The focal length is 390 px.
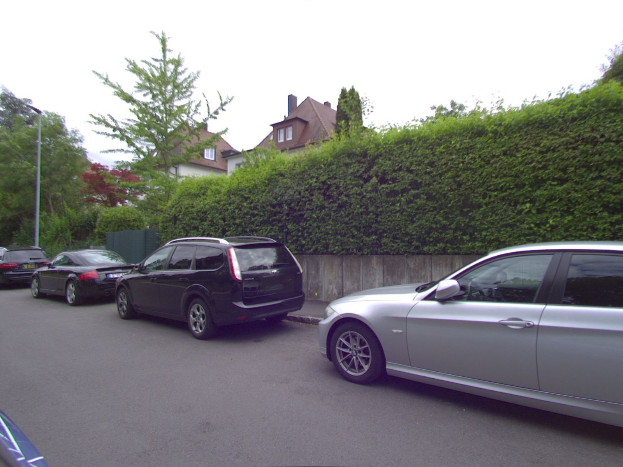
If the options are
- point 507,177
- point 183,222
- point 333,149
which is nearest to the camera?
point 507,177

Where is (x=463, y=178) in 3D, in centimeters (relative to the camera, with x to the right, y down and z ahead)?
(266, -94, 679)

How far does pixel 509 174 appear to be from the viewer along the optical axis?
618cm

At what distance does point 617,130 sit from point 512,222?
5.86ft

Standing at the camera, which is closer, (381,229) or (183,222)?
(381,229)

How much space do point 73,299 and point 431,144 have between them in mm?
8829

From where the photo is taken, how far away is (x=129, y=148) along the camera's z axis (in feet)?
82.4

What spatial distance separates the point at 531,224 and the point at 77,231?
91.3 feet

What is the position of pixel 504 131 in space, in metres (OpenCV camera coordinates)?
(3.30, -1.70, 6.61)

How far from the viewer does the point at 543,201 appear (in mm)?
5854

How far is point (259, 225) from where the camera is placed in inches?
418

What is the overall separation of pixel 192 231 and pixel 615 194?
1036 centimetres

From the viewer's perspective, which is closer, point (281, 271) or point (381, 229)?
point (281, 271)

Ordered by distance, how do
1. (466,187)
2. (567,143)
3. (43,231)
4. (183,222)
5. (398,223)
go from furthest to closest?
1. (43,231)
2. (183,222)
3. (398,223)
4. (466,187)
5. (567,143)

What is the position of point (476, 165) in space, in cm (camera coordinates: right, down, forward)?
(280, -112, 659)

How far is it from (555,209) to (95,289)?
31.5 ft

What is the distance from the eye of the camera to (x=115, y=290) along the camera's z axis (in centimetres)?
779

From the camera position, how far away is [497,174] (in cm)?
650

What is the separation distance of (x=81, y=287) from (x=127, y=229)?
9.03m

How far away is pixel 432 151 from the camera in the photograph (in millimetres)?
7361

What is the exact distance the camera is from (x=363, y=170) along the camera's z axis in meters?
8.30

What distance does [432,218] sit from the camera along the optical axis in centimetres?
702

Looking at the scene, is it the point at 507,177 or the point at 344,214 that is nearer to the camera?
the point at 507,177
